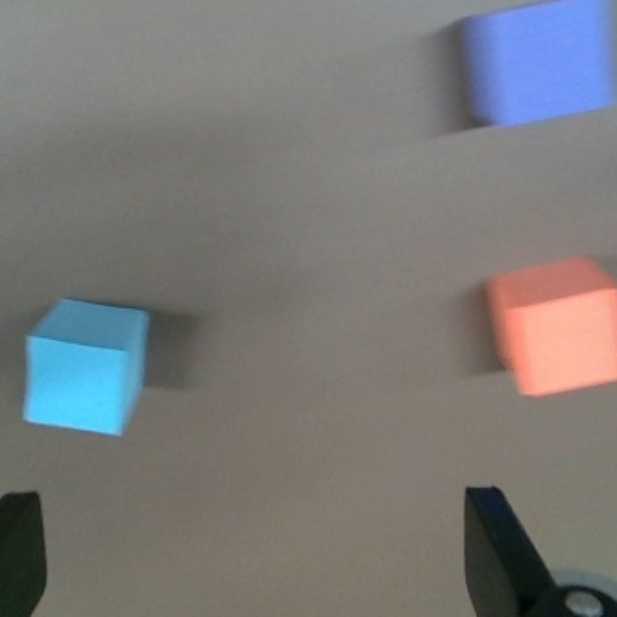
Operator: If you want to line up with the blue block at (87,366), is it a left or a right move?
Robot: Left!
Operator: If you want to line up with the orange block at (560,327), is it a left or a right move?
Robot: Right!
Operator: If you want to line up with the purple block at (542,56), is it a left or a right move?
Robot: Right!
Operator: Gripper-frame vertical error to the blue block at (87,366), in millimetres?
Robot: You'd move 47 millimetres down.
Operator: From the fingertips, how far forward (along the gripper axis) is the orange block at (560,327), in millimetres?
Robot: Roughly 258 millimetres.
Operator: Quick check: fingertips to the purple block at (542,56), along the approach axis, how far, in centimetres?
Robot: Still 22.5 centimetres.
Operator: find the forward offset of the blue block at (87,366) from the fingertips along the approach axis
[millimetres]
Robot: 267 millimetres ahead.
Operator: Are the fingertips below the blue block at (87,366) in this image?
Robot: Yes.
